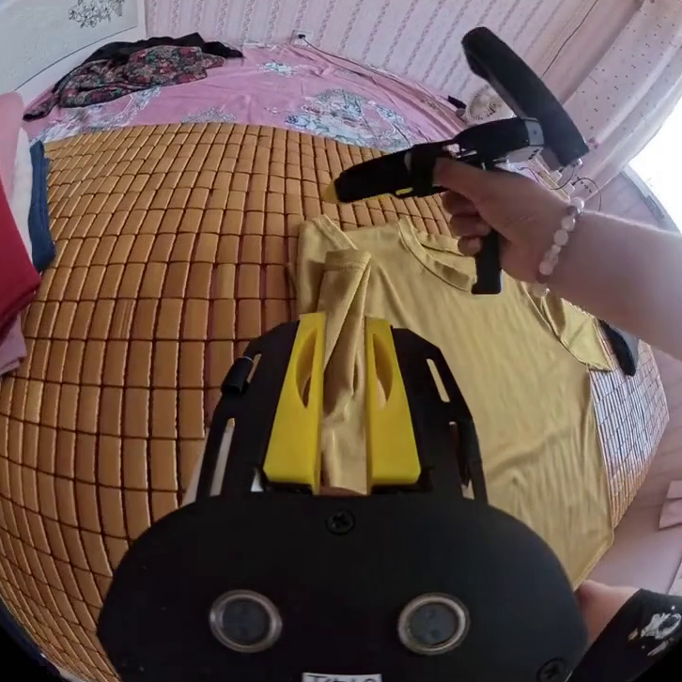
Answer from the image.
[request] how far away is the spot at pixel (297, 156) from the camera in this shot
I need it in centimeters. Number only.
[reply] 45.2
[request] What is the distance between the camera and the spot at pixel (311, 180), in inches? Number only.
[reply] 17.0
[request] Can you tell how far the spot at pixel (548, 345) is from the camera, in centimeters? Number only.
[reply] 46.3
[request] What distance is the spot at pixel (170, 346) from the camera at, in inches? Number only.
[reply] 10.1
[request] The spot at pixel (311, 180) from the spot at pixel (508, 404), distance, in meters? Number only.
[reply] 0.519
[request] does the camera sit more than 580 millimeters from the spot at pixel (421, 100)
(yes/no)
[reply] yes
